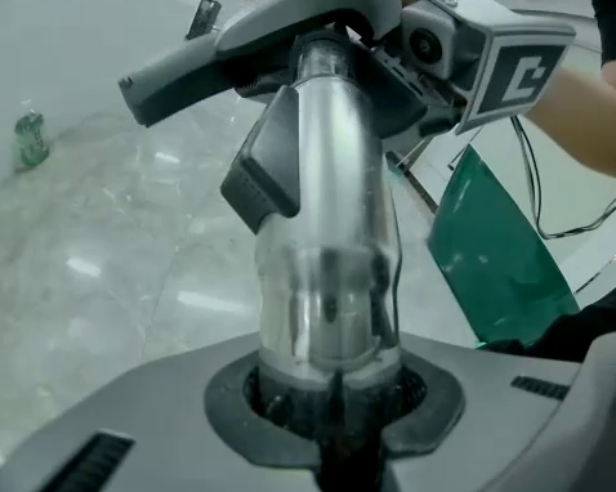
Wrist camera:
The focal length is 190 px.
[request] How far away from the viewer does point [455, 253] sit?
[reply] 94.7 centimetres.
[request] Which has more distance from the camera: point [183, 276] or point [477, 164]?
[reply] Point [477, 164].
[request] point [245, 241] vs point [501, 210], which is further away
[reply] Point [501, 210].
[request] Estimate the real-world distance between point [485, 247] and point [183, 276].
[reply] 129.1 centimetres.
